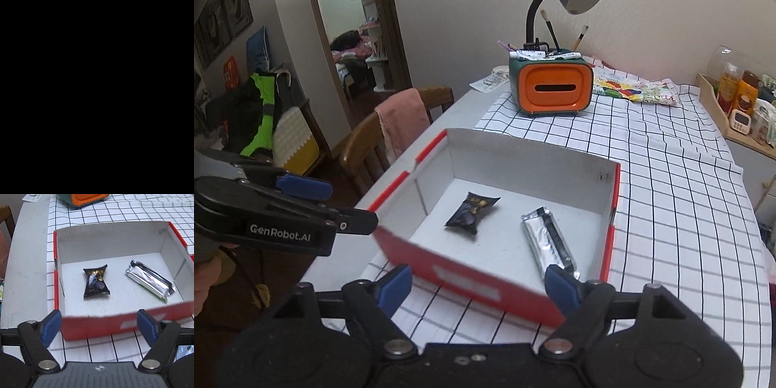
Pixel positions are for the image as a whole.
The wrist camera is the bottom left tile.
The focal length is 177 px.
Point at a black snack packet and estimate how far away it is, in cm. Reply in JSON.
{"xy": [96, 281], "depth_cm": 37.6}
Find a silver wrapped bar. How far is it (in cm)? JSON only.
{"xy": [149, 280], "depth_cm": 39.3}
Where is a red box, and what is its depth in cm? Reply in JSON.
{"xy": [124, 322], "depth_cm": 27.3}
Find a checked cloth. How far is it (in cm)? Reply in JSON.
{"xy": [148, 205], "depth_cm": 65.1}
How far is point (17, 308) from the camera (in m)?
0.362
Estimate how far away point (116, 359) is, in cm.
29.9
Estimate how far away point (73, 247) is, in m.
0.413
